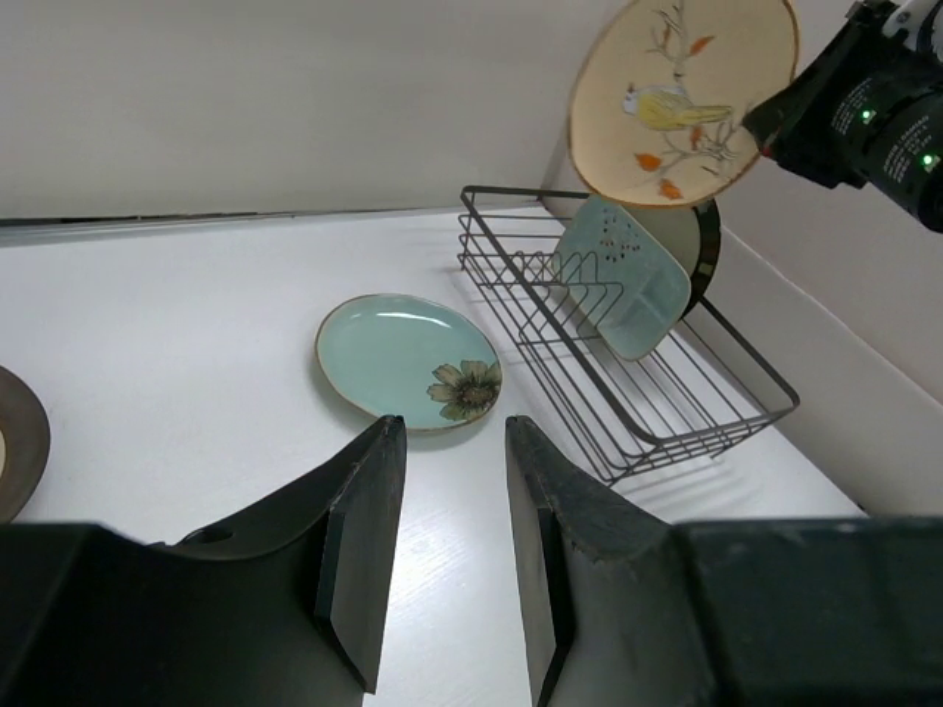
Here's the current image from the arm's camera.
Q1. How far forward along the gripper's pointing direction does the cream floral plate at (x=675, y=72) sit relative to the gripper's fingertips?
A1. 0.398 meters

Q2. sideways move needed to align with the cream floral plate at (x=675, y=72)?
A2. Right by 0.172 meters

